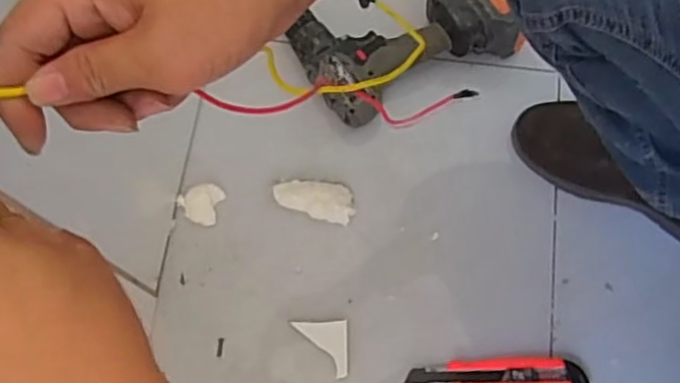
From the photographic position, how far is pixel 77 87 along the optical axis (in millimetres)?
293

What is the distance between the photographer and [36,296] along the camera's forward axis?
0.754ft

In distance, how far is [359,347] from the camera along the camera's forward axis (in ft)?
2.252

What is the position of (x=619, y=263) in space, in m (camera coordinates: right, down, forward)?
(0.300, 0.077, 0.707)

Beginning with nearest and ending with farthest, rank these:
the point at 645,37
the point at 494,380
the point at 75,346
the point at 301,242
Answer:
the point at 75,346, the point at 645,37, the point at 494,380, the point at 301,242

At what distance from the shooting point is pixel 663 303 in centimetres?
69.1

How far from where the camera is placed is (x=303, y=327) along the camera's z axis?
695 millimetres

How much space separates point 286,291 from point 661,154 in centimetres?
38.9

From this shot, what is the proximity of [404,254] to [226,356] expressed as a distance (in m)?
0.213

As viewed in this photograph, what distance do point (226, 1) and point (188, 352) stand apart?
485mm

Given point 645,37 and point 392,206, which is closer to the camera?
point 645,37

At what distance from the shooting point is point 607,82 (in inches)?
18.90

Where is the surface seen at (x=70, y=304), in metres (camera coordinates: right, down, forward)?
(-0.092, 0.039, 0.234)

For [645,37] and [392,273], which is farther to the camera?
[392,273]

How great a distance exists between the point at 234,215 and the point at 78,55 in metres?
0.459

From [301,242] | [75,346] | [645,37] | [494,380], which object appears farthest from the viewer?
[301,242]

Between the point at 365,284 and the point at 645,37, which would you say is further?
the point at 365,284

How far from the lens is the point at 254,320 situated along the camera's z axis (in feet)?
2.293

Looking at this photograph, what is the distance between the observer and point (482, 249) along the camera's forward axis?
724 millimetres

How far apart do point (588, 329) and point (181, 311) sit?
424 mm

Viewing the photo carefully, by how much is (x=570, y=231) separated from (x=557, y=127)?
4.44 inches

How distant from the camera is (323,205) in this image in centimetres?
72.0

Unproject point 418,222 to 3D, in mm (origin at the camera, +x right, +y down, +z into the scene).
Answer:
(86, 34, 735)
